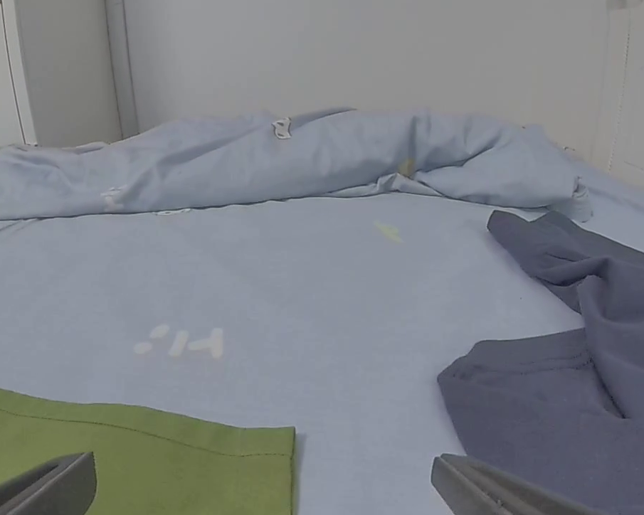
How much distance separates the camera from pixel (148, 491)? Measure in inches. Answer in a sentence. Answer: Along the camera's viewing axis, pixel (148, 491) is 4.2 inches out.
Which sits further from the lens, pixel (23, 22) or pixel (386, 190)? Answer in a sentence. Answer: Of pixel (386, 190) and pixel (23, 22), the more distant from the viewpoint is pixel (23, 22).
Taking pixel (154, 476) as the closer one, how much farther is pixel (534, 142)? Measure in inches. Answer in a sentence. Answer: Relative to the camera, pixel (534, 142) is deeper than pixel (154, 476) by 14.8 inches.
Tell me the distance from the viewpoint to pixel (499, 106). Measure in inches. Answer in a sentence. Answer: Looking through the camera, pixel (499, 106) is about 50.4 inches away.
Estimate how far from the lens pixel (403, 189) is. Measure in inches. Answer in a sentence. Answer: The distance from the camera to pixel (403, 189) is 19.2 inches.
